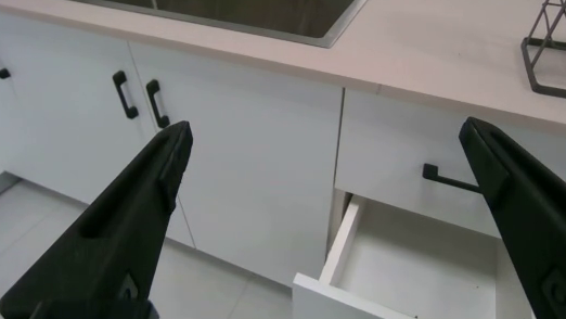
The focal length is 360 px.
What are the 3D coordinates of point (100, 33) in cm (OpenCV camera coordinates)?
(-30.1, -20.8, 59.8)

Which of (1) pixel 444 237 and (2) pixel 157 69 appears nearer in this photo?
(2) pixel 157 69

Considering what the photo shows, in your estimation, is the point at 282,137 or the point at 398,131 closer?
the point at 398,131

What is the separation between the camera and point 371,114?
50.4 cm

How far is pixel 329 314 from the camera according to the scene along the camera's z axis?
524mm

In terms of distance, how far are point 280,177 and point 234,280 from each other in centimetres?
50.3

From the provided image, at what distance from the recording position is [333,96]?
20.02 inches

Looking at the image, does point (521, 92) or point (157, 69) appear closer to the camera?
point (521, 92)

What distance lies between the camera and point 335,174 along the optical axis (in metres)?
0.610

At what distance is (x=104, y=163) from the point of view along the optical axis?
35.19 inches

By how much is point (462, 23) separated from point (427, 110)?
0.833 ft

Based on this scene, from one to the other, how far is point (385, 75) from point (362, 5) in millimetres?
260

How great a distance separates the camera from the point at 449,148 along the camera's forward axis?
1.593 feet

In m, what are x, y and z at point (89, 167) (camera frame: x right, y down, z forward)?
(-0.499, 0.021, 0.945)

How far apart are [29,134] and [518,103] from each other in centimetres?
109.3

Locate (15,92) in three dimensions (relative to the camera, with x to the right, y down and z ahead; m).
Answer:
(-0.622, -0.156, 0.860)

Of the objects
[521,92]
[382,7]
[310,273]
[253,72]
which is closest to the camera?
[521,92]

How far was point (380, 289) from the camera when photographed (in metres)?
0.676

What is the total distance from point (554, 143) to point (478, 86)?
11.5 centimetres

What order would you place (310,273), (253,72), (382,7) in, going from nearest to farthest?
(253,72), (382,7), (310,273)

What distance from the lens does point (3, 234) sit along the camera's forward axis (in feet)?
3.806

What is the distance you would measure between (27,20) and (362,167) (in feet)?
2.177

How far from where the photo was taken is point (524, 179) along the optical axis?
0.312ft
